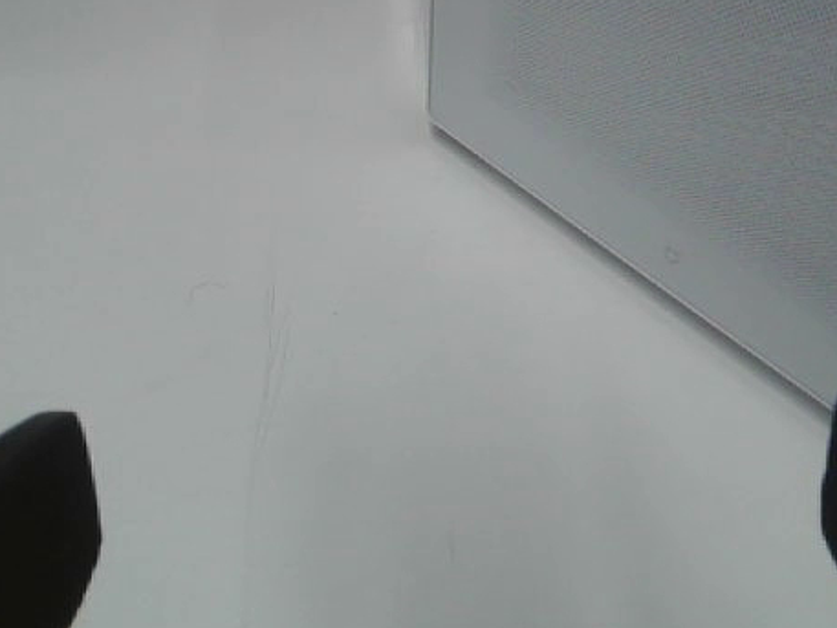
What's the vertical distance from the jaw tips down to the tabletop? The tips are 9.5 in up.
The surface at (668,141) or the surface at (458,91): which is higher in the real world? The surface at (668,141) is higher.
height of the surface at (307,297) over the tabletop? It's 0.0 in up.
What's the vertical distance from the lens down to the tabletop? It's 13.9 in up.
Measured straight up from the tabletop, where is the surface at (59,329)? Its height is 0.0 in.
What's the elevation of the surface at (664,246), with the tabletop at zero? It's 1.3 in up.
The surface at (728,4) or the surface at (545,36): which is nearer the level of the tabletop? It's the surface at (545,36).
